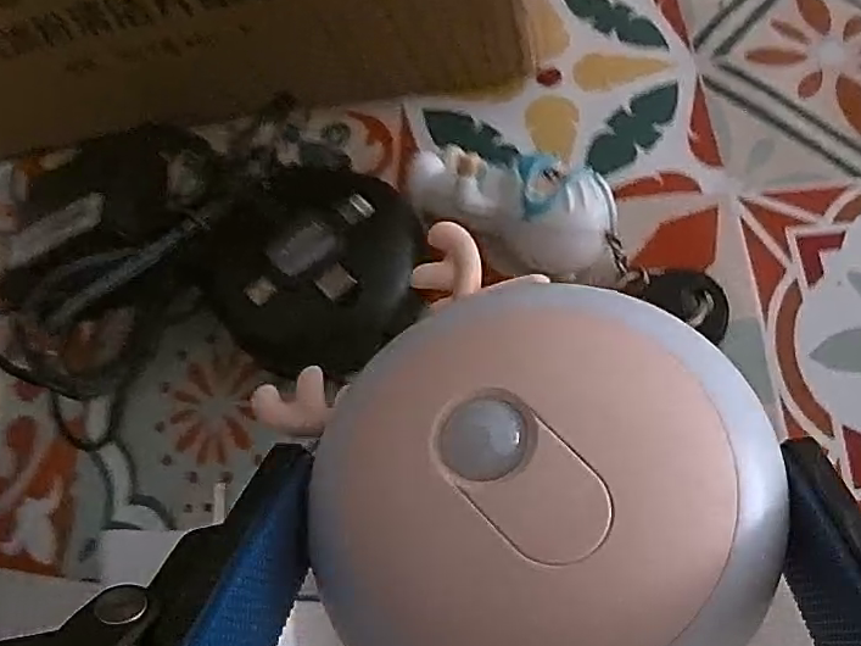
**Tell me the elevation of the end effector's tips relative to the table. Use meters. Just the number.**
0.033

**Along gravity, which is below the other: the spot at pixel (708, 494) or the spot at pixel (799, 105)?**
spot at pixel (799, 105)

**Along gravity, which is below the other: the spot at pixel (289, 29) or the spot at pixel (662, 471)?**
spot at pixel (289, 29)

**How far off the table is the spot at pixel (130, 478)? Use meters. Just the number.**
0.000

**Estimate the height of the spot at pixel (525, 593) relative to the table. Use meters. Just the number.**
0.070

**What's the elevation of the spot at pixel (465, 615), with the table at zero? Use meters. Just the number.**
0.069

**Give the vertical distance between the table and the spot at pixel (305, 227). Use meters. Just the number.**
0.026

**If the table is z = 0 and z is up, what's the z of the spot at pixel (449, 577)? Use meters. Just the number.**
0.070

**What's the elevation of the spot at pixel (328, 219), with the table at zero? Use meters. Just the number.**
0.026

